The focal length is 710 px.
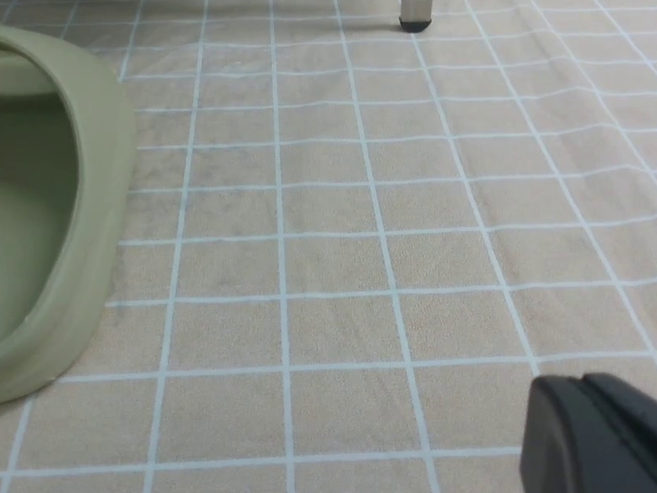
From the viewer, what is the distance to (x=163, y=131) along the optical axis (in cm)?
41.2

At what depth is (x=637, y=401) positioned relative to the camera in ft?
0.359

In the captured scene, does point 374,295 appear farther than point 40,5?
No

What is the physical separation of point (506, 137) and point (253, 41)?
19.3 cm

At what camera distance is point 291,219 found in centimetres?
35.5

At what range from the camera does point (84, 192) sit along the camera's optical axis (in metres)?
0.295

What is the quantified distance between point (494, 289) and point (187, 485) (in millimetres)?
158

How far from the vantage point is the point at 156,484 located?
24.9 cm

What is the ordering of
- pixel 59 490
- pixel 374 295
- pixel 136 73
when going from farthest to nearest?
pixel 136 73, pixel 374 295, pixel 59 490

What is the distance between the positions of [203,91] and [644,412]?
38.2 cm

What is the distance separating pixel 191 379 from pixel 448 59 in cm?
29.1

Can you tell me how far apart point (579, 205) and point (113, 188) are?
22.8 centimetres

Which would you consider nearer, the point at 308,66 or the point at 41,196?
the point at 41,196

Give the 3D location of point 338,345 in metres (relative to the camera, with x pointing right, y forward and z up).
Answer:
(0.004, 0.296, -0.041)

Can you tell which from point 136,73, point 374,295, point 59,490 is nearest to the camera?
point 59,490

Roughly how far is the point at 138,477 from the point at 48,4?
0.429 m

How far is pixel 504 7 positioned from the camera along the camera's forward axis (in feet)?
1.729

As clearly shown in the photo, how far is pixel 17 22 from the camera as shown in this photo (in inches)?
20.64

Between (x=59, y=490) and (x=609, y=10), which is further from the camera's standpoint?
(x=609, y=10)

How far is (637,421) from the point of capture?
0.103 metres

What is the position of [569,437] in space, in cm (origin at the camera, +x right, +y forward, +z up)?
(3.2, 9.8, -2.6)

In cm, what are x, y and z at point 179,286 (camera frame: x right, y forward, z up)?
(-6.8, 32.0, -1.8)

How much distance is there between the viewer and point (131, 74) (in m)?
0.463
